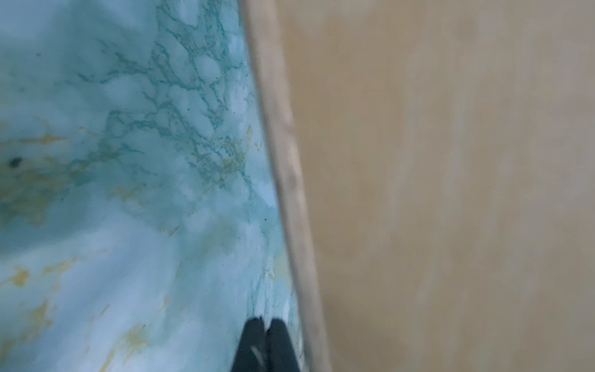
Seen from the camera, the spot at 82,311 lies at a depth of 9.5 cm.
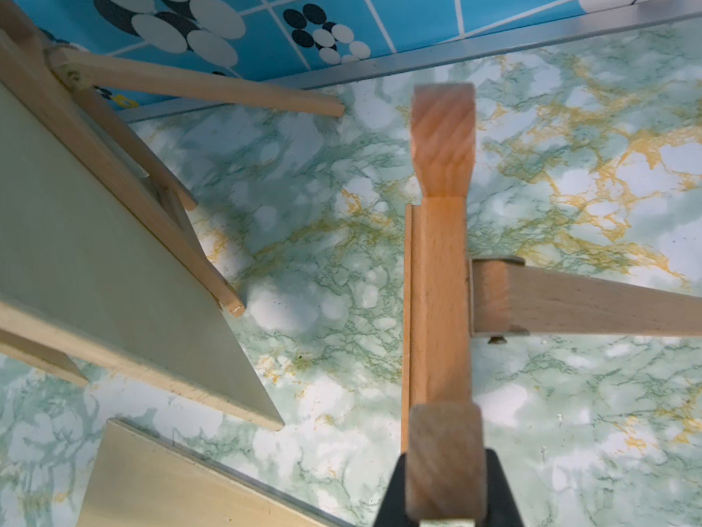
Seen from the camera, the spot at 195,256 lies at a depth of 37.2 cm.
